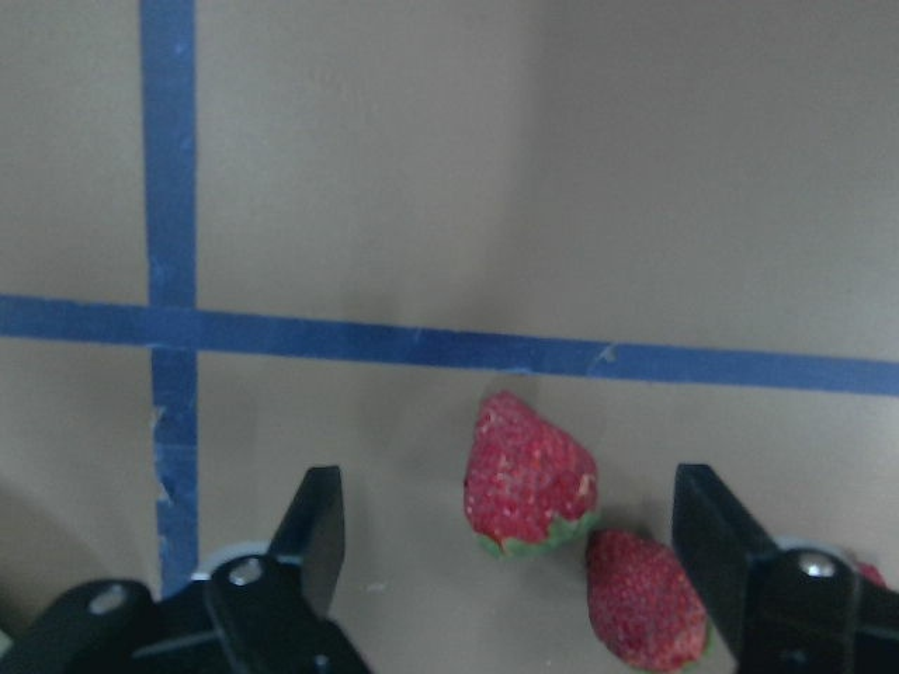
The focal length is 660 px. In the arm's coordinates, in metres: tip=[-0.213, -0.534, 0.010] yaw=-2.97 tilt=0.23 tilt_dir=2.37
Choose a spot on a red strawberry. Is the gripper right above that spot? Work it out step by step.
Red strawberry: at (531, 476)
Where the gripper would land: (507, 494)
Gap right in the picture ≈ 0.002 m
Gap up in the picture ≈ 0.014 m
Picture right, in the arm's axes = (cos(yaw), sin(yaw)) = (cos(-2.97), sin(-2.97)) = (-0.985, -0.171)
Picture up, in the arm's axes = (-sin(yaw), cos(yaw)) = (0.171, -0.985)
Move = gap right × picture right + gap up × picture up = 0.002 × (-0.985, -0.171) + 0.014 × (0.171, -0.985) = (0.000, -0.014) m
Target = tip + move = (-0.213, -0.534) + (0.000, -0.014) = (-0.213, -0.548) m
Distance to move = √(0.000² + (-0.014)²) = 0.014 m
Lined up (within 0.02 m)? 0.014 < 0.02, so yes
